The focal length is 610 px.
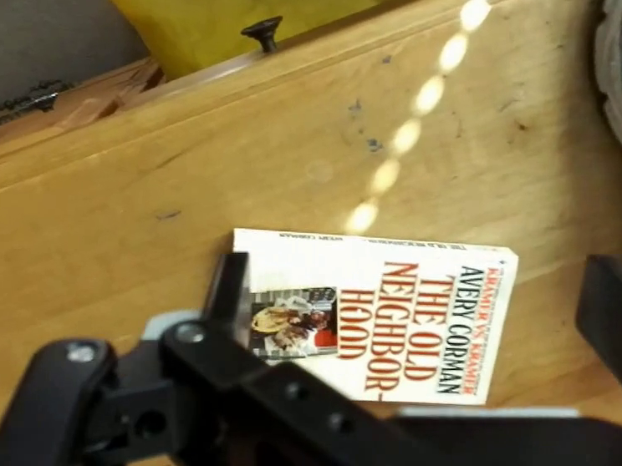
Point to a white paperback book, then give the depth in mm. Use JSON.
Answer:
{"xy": [372, 319], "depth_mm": 388}

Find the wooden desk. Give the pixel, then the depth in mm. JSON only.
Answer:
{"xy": [158, 165], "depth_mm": 353}

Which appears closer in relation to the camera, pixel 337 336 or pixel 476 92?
pixel 476 92

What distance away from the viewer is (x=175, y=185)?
35.9 centimetres

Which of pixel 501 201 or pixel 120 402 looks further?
pixel 501 201

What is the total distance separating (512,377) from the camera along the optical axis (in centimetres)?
44.4

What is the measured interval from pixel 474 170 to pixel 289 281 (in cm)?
13.3

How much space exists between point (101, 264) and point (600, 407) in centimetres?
37.1

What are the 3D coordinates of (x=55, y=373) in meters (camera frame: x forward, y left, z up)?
(0.102, 0.042, -0.023)

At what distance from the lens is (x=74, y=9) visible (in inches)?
39.27

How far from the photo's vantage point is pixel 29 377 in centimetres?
10.1

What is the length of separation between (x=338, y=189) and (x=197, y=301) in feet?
0.37

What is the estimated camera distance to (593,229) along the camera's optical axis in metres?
0.41

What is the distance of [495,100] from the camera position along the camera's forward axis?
366 mm

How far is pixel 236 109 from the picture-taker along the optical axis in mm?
347

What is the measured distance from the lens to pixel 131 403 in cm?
11.1

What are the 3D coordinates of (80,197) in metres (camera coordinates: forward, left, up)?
(0.354, 0.134, 0.021)

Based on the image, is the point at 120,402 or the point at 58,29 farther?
the point at 58,29

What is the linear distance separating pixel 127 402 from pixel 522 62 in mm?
322
